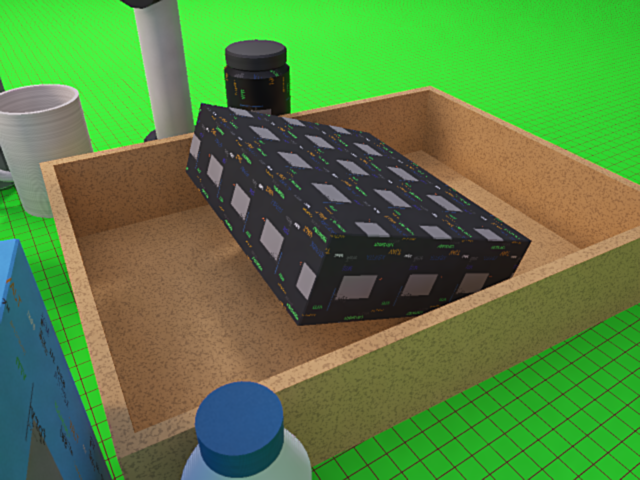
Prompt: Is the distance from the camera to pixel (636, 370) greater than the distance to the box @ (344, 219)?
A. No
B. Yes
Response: B

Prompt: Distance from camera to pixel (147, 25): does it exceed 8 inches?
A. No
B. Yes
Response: B

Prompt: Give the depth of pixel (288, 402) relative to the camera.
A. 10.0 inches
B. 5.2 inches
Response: A

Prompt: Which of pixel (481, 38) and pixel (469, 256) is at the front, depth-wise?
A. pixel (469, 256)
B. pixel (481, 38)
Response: A

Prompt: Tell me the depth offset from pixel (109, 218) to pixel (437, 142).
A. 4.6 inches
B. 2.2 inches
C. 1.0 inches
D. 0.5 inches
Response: A

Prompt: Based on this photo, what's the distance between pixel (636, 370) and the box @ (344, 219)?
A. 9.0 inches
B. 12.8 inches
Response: A

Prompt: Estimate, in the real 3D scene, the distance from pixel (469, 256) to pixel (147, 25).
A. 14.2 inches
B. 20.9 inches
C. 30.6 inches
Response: A

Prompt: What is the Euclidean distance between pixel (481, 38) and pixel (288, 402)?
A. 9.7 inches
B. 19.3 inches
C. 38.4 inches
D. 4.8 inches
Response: C

